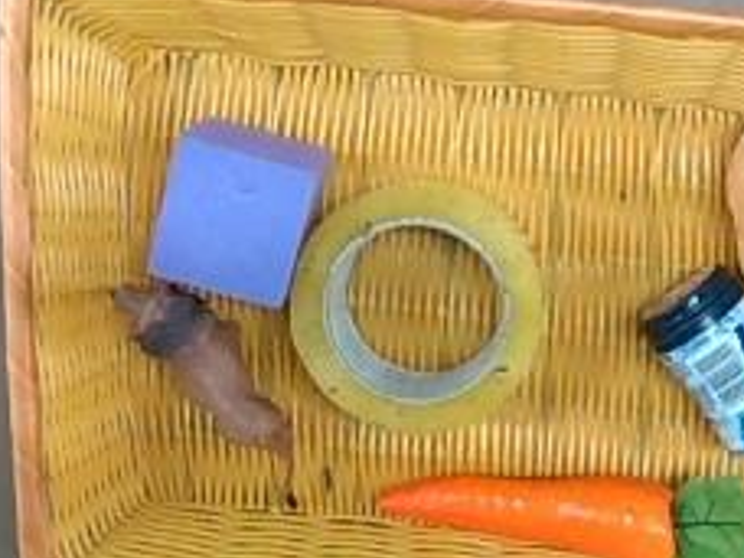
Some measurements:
1. If this image were shown on a transparent display and viewed from its front, is the tape to the left or right of the purple cube at <246, 190>?
Right.
2. If you read the image row by row starting at the top edge, which of the tape or the purple cube at <246, 190> comes up first?
The purple cube.
3. A vertical partition drawn in the image halfway between the tape and the purple cube at <246, 190> splits the picture in two. Which part holds the purple cube at <246, 190>: right or left?
Left.
4. To move the brown basket at <592, 119> toward the frame edge it is already nearest, should the wrist yaw left or right?
Left.
